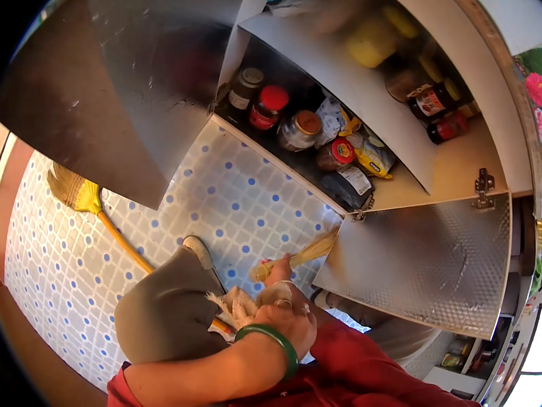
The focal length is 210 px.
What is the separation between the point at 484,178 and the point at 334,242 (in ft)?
1.77

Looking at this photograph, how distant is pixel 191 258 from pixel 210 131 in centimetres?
42.2

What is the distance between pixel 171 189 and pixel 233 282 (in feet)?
1.20

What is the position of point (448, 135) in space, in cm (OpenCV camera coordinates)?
(52.0, -20.7, 42.3)

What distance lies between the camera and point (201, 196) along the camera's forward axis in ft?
2.12

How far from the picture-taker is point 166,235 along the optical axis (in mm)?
603

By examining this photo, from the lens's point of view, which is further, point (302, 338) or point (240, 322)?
point (240, 322)

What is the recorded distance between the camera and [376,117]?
408 mm

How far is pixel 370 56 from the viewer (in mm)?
394

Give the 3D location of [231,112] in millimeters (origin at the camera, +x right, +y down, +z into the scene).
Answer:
(-137, -299, 639)

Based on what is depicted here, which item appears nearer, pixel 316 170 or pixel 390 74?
pixel 390 74

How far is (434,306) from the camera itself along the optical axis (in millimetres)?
262

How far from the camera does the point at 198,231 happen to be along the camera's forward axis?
0.63 metres

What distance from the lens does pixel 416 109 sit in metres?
0.47

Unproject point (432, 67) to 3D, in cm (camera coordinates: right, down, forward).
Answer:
(40.4, -35.9, 32.4)

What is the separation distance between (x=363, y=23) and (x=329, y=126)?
334 mm

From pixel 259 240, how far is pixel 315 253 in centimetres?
19.2

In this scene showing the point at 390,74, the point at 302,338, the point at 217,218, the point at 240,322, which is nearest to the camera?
the point at 302,338

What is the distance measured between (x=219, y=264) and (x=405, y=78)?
2.582 ft

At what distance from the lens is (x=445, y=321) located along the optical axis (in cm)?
21.8

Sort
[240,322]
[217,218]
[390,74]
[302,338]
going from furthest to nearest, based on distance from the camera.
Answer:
1. [217,218]
2. [390,74]
3. [240,322]
4. [302,338]

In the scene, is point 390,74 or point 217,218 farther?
point 217,218

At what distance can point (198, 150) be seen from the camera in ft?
2.15
